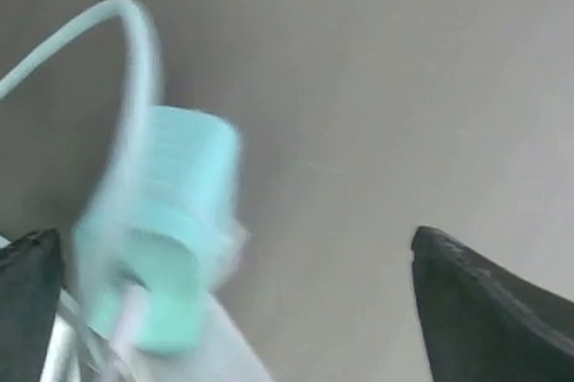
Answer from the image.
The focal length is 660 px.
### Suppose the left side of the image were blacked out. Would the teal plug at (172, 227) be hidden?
yes

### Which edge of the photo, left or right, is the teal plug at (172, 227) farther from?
right

